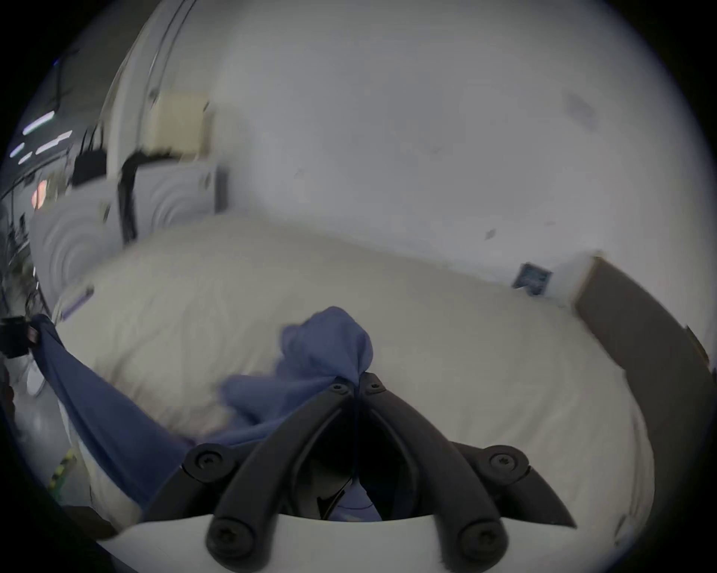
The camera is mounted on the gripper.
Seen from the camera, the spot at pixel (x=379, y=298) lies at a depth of 23 in.
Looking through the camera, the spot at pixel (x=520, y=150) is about 24 in away.
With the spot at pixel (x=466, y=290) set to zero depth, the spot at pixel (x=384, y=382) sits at -15 in.
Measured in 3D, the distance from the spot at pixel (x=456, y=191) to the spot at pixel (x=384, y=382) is 33 in.
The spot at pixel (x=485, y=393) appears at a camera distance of 13 in.
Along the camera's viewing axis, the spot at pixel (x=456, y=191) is 32 in out.
